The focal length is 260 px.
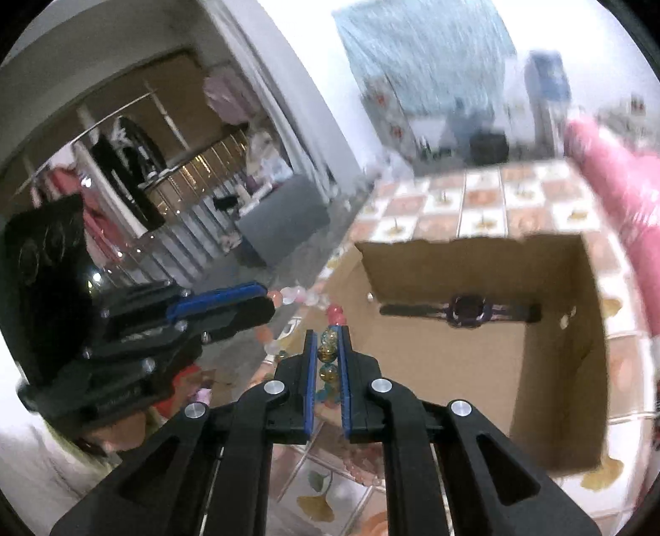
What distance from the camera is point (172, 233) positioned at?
6.995 feet

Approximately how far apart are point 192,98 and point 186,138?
0.498m

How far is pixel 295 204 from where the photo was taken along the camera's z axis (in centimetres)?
165.6

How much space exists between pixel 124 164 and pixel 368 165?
75.67 inches

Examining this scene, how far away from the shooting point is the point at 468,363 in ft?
0.828

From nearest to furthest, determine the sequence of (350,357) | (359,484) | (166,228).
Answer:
(350,357), (359,484), (166,228)

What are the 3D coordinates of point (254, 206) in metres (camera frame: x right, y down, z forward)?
(-0.481, -0.394, 1.571)

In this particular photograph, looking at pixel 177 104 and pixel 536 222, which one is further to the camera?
pixel 177 104

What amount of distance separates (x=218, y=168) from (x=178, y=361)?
273.9 cm

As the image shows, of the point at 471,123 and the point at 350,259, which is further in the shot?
the point at 471,123

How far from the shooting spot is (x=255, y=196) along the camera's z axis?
163.4 centimetres

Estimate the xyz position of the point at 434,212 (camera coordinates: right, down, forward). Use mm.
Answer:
(223, -119, 513)

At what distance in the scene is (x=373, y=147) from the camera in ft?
6.280

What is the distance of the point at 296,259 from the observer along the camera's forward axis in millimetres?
1630

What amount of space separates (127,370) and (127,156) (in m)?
2.236

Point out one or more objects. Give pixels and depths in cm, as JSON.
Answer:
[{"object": "wristwatch", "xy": [468, 310], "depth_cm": 29.0}]

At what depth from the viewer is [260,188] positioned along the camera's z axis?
169.9 centimetres

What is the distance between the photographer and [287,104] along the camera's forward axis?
1.545 meters
